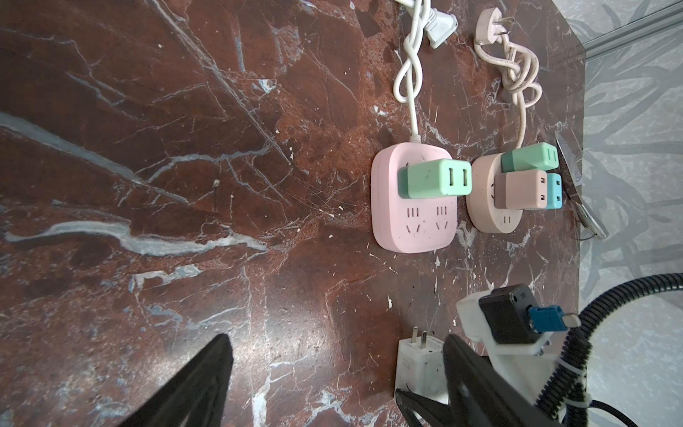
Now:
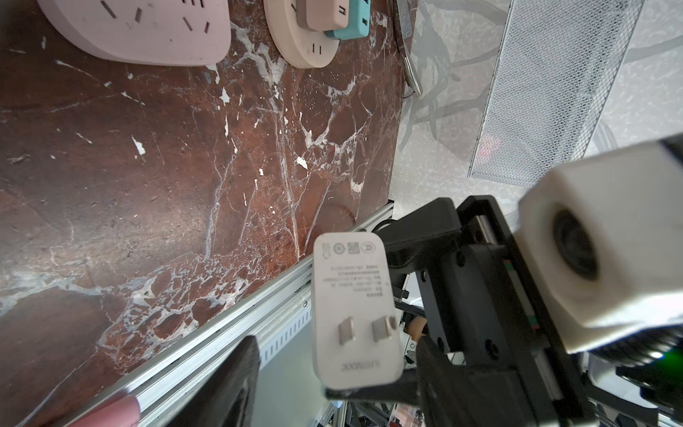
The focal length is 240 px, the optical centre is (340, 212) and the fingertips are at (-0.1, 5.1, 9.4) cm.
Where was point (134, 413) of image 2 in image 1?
out of view
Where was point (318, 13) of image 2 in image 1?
[519, 201]
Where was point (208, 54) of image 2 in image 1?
[444, 241]
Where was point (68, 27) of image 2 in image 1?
[389, 241]
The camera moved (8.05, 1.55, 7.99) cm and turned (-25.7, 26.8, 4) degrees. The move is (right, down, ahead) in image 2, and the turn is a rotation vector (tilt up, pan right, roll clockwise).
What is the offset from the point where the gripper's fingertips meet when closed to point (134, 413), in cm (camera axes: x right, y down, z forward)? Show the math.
Match in image 1: out of view, so can't triangulate
Estimated depth ≈ 19.9 cm
Right of the camera ≈ -17.1 cm
Down from the camera ≈ 15.6 cm
Offset = (right, down, depth) - fingertips = (-17.1, 15.6, 19.9) - (-0.1, 5.1, 9.4) = (-17.0, 10.5, 10.5) cm
Between the fingers? no
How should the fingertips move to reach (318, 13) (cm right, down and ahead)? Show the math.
Match in image 1: (519, 201)
Lens distortion: small, but non-square pixels can throw off triangulation
Estimated depth ≈ 22.3 cm
Right of the camera ≈ -2.0 cm
Down from the camera ≈ -17.4 cm
Offset = (right, down, depth) - fingertips = (-2.0, -17.4, 22.3) - (-0.1, 5.1, 9.4) = (-1.9, -22.5, 12.9) cm
Between the fingers? no
